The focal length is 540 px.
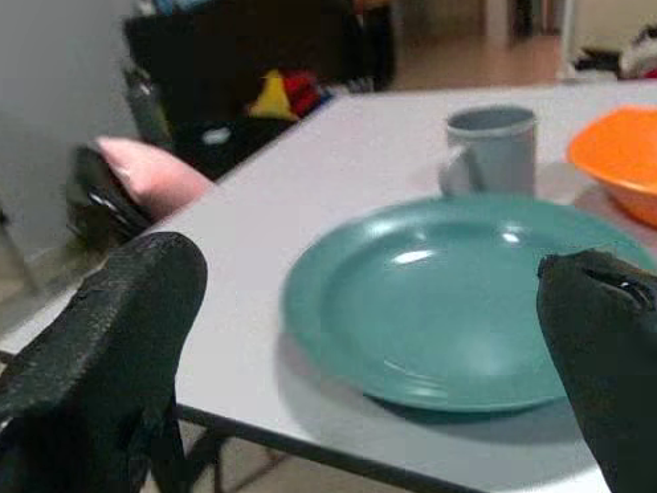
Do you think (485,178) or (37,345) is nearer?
(37,345)

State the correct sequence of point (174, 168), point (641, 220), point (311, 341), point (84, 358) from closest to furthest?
point (84, 358), point (311, 341), point (641, 220), point (174, 168)

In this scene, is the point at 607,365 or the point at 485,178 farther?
the point at 485,178

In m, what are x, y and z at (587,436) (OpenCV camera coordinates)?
(0.040, 0.030, 0.085)

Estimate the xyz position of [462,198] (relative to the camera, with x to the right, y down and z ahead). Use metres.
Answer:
(0.103, -0.037, 0.416)

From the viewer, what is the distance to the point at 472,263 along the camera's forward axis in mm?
379

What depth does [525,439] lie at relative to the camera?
0.261m

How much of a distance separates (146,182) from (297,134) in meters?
0.267

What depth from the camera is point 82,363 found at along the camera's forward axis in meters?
0.061

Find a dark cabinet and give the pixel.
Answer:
[256,48]

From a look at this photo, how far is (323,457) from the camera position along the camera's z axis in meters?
0.283

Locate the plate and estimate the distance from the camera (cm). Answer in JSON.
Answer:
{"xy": [466, 298], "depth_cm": 34.9}

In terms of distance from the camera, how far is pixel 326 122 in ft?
2.645

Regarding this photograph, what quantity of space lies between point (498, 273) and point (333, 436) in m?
0.158

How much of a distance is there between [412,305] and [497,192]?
146mm

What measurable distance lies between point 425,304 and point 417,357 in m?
0.049

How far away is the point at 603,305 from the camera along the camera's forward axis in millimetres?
77

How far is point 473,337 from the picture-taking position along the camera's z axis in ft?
1.044

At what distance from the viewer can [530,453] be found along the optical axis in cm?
25.4
